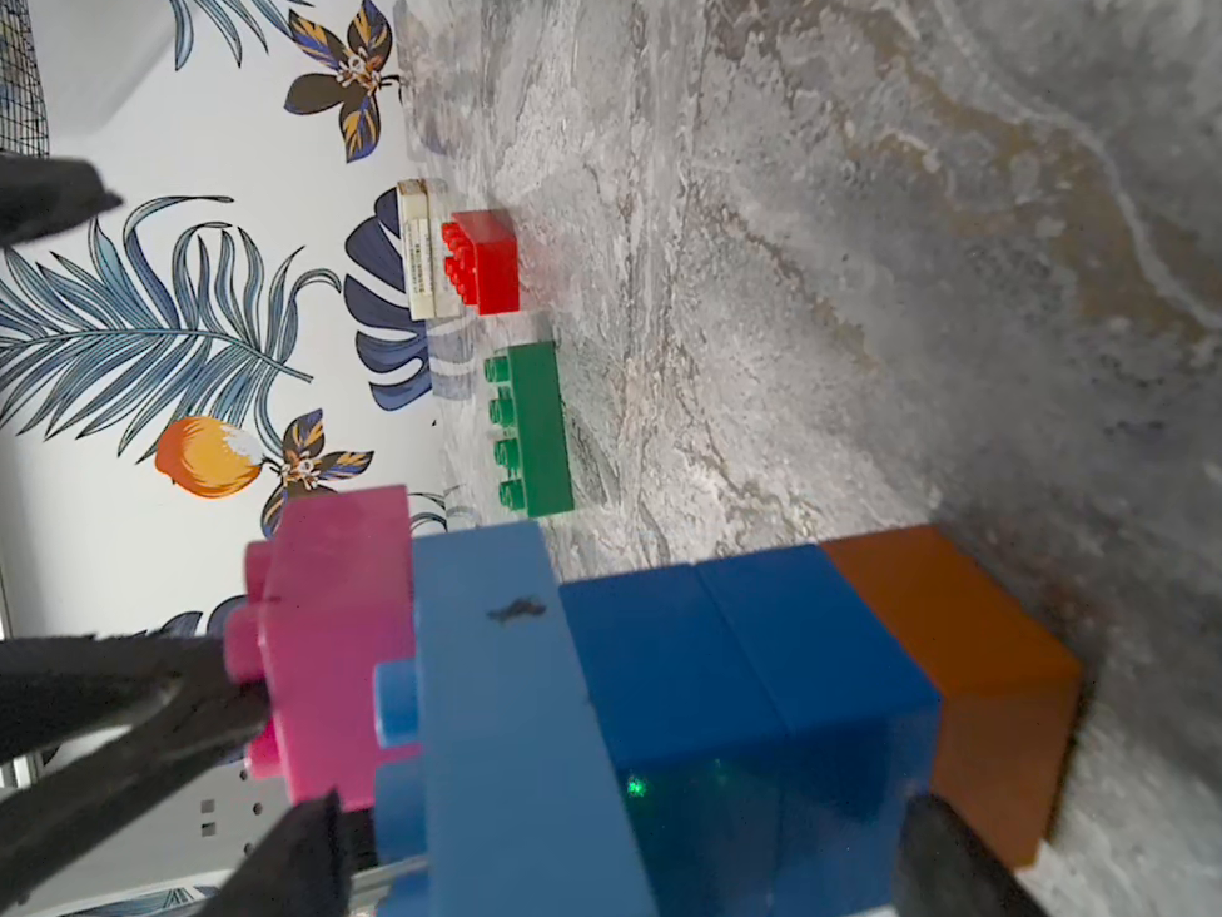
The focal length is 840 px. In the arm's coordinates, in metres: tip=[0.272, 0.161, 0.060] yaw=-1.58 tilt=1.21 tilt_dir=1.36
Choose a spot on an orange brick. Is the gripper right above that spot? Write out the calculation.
Orange brick: at (1004, 672)
Where the gripper would land: (1020, 730)
Offset right in the picture ≈ 0.007 m
Offset up in the picture ≈ 0.016 m
Picture right, in the arm's axes = (cos(yaw), sin(yaw)) = (cos(-1.58), sin(-1.58)) = (-0.009, -1.000)
Picture up, in the arm's axes = (-sin(yaw), cos(yaw)) = (1.000, -0.009)
Move = offset right × picture right + offset up × picture up = 0.007 × (-0.009, -1.000) + 0.016 × (1.000, -0.009) = (0.016, -0.007) m
Target = tip + move = (0.272, 0.161) + (0.016, -0.007) = (0.288, 0.154) m
Distance to move = √(0.016² + (-0.007)²) = 0.017 m
Lined up (within 0.02 m)? 0.017 < 0.02, so yes
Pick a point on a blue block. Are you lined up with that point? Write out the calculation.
Blue block: at (688, 713)
Where the gripper would land: (1020, 730)
Offset right in the picture ≈ 0.001 m
Offset up in the picture ≈ 0.016 m
Picture right, in the arm's axes = (cos(yaw), sin(yaw)) = (cos(-1.58), sin(-1.58)) = (-0.009, -1.000)
Picture up, in the arm's axes = (-sin(yaw), cos(yaw)) = (1.000, -0.009)
Move = offset right × picture right + offset up × picture up = 0.001 × (-0.009, -1.000) + 0.016 × (1.000, -0.009) = (0.016, -0.001) m
Target = tip + move = (0.272, 0.161) + (0.016, -0.001) = (0.288, 0.160) m
Distance to move = √(0.016² + (-0.001)²) = 0.016 m
Lined up (within 0.02 m)? 0.016 < 0.02, so yes
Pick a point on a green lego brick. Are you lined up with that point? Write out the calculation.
Green lego brick: at (528, 415)
Where the gripper would land: (1020, 730)
Offset right in the picture ≈ -0.221 m
Offset up in the picture ≈ -0.025 m (as if seen from straight overhead; perspective puts the point's pixel above the landing spot)
Picture right, in the arm's axes = (cos(yaw), sin(yaw)) = (cos(-1.58), sin(-1.58)) = (-0.009, -1.000)
Picture up, in the arm's axes = (-sin(yaw), cos(yaw)) = (1.000, -0.009)
Move = offset right × picture right + offset up × picture up = -0.221 × (-0.009, -1.000) + (-0.025) × (1.000, -0.009) = (-0.023, 0.221) m
Target = tip + move = (0.272, 0.161) + (-0.023, 0.221) = (0.249, 0.382) m
Distance to move = √((-0.023)² + 0.221²) = 0.222 m
Lined up (within 0.02 m)? 0.222 ≥ 0.02, so no
